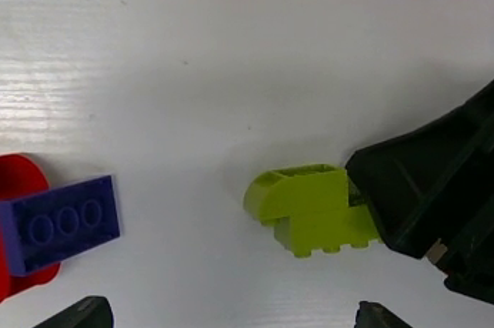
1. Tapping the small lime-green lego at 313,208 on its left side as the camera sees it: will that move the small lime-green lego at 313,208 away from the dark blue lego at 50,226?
yes
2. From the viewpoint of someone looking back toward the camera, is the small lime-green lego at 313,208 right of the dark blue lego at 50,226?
no
